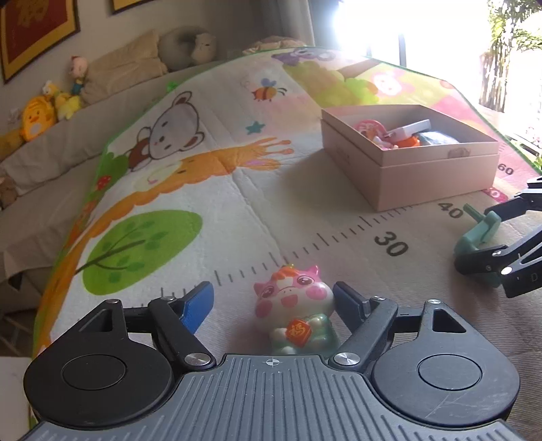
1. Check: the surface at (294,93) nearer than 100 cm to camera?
yes
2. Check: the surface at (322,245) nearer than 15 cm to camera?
no
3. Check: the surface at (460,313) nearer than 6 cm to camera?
no
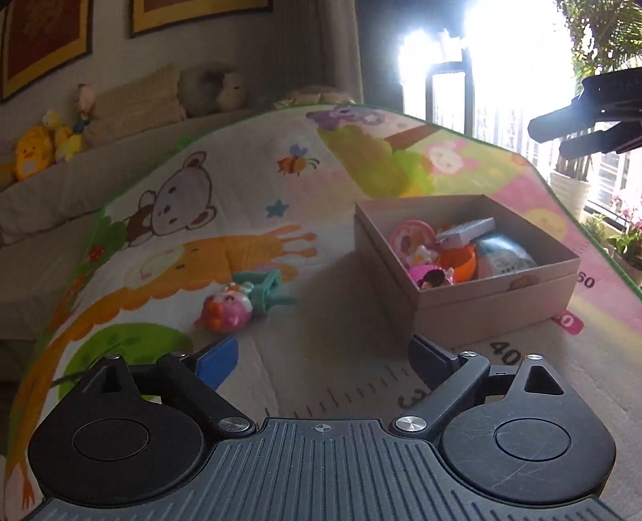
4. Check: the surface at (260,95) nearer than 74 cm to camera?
no
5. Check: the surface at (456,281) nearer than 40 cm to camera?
yes
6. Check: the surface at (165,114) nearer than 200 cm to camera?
yes
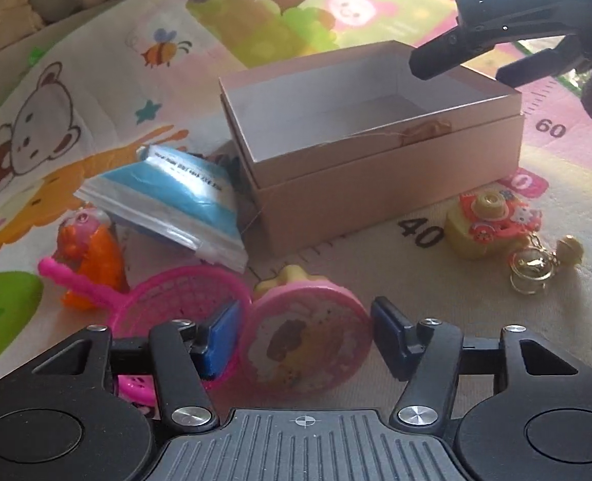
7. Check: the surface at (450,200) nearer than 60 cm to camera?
yes
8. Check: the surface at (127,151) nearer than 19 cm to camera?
no
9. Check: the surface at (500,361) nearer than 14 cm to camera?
yes
